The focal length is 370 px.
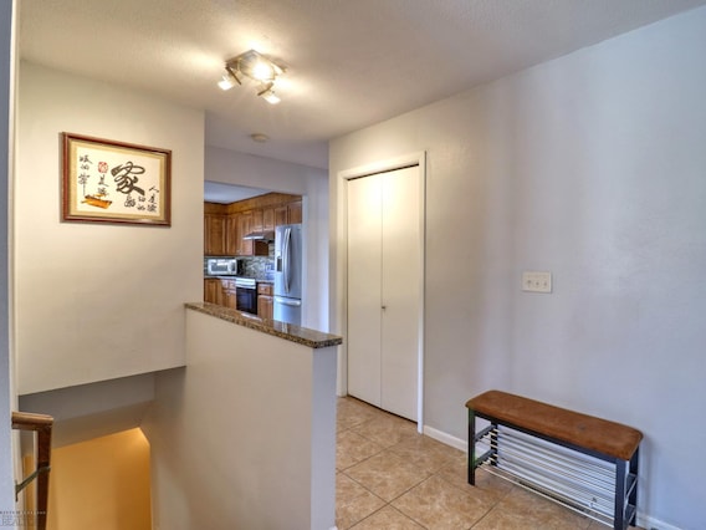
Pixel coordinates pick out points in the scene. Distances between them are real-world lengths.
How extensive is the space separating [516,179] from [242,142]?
265cm

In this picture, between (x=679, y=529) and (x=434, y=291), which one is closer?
(x=679, y=529)

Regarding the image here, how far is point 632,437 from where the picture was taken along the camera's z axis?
1635mm

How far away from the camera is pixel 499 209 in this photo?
2267 mm

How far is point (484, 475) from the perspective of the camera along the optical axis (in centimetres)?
217

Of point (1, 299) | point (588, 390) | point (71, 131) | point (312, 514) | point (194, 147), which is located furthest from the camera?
point (194, 147)

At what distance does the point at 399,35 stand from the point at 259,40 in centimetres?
73

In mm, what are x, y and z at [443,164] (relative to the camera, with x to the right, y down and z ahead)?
(647, -712, 2574)

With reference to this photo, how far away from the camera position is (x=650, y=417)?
1698 mm

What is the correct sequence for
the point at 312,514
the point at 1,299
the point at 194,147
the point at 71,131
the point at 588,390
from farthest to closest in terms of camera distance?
the point at 194,147, the point at 71,131, the point at 588,390, the point at 312,514, the point at 1,299

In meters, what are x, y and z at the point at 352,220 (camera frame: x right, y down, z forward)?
(0.00, -0.40, 3.35)

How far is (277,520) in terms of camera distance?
70.3 inches

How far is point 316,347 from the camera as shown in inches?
61.3

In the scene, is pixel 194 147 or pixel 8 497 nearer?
pixel 8 497

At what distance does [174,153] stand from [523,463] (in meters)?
3.14

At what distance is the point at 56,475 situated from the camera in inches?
164

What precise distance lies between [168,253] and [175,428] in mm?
1408

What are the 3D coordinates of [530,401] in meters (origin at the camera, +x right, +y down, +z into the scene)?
(1.02, 0.78, 2.06)

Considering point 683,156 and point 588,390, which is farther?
point 588,390

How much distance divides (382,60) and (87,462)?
5.12m

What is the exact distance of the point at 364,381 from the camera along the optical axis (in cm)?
329

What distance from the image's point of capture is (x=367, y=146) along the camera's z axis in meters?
3.17

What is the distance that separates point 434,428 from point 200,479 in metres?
1.70
